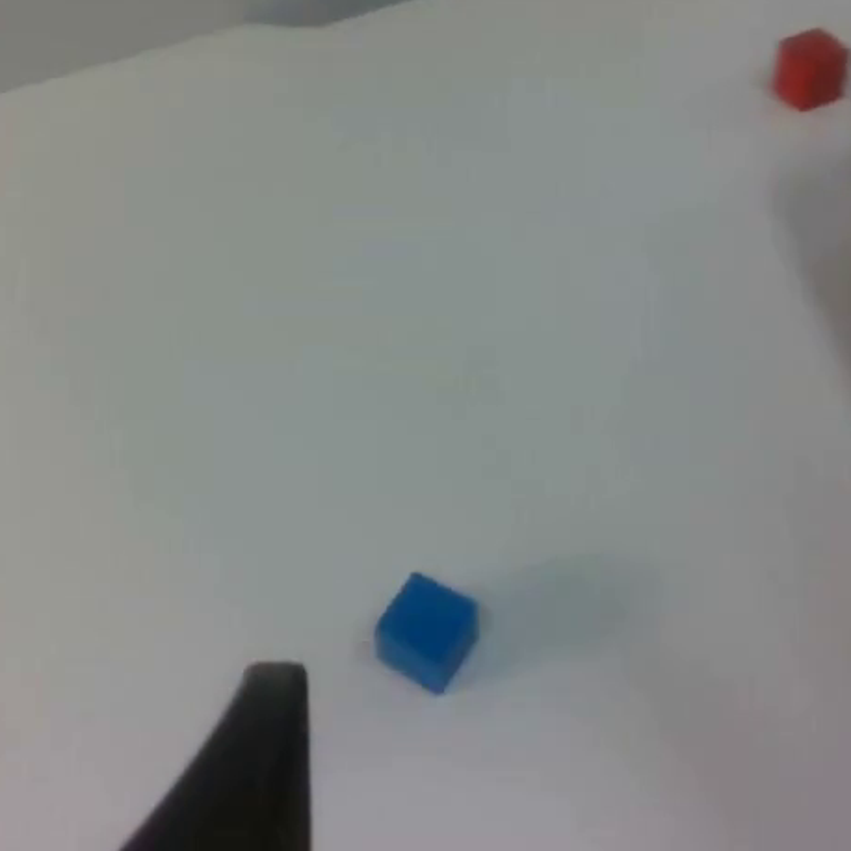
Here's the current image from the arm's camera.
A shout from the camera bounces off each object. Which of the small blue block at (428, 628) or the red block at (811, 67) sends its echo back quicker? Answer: The small blue block.
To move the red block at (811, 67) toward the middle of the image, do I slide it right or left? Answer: Left.
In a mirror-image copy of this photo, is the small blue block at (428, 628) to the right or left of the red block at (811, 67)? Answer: Right.
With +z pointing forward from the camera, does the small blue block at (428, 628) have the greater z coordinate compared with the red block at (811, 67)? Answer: No.
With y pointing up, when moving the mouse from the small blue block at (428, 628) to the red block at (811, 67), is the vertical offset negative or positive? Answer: Positive.
